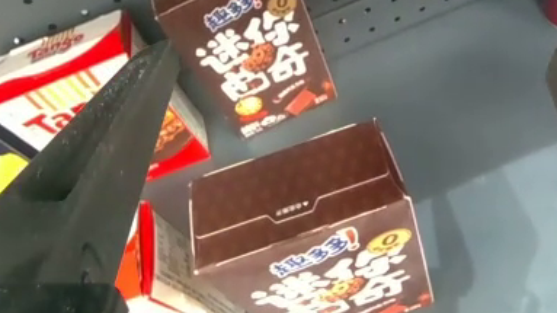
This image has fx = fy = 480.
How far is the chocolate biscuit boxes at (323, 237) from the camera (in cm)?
19.1
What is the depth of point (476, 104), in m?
0.383
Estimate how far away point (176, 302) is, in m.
0.222
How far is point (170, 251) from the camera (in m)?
0.229
